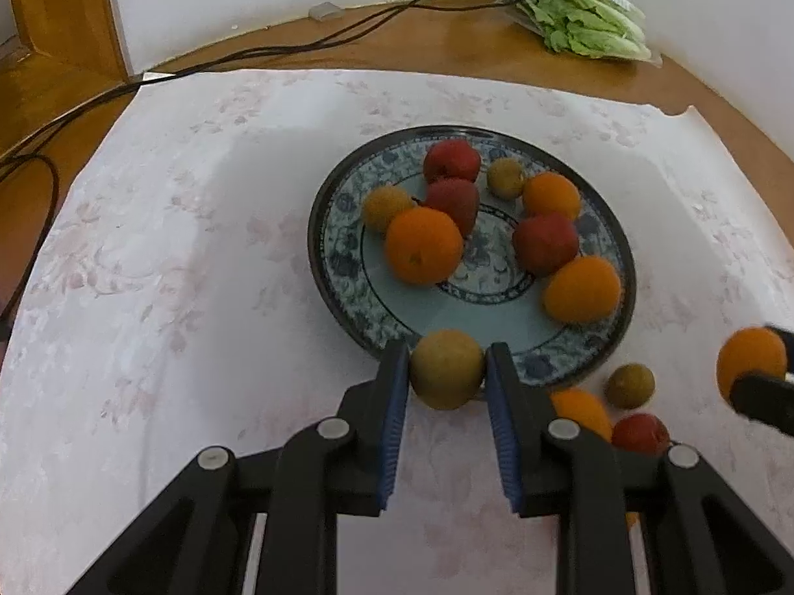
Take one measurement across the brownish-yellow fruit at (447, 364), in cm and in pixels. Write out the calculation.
Physical size ≈ 2.5 cm
Opposite edges: (447, 329), (447, 410)
Size in pixels = 410 - 329 = 81 px
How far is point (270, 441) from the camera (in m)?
0.14
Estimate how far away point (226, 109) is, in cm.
26.3
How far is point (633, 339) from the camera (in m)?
0.20
